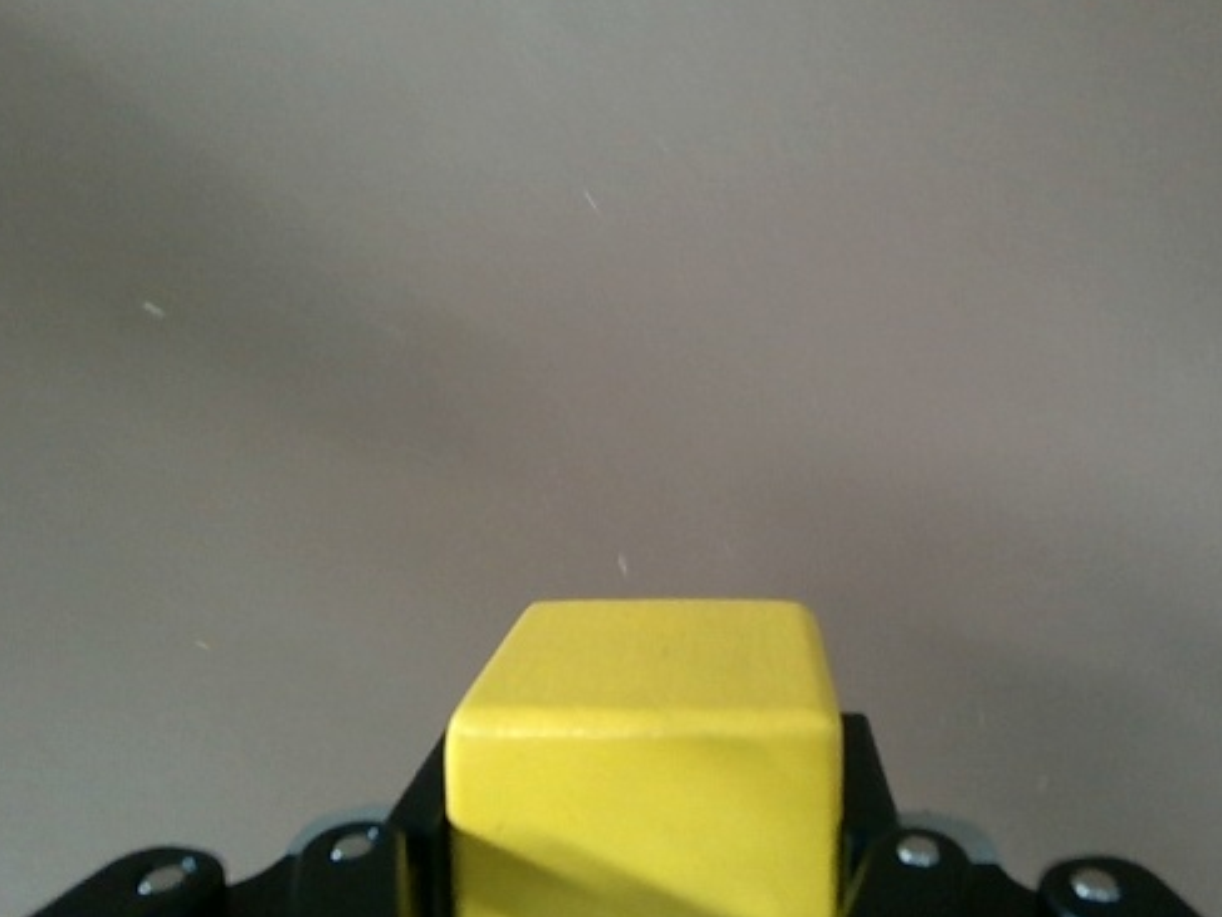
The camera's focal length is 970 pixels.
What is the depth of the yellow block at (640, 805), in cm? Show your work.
True size ≈ 4.9 cm
Opposite edges: (449, 805), (840, 805)
Size in pixels = 840 − 449 = 391 px
Depth = focal length × true size / size in pixels = 970 × 4.9 / 391 = 12.2 cm
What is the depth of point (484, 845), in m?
0.120
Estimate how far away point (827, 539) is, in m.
0.378
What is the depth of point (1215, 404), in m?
0.353
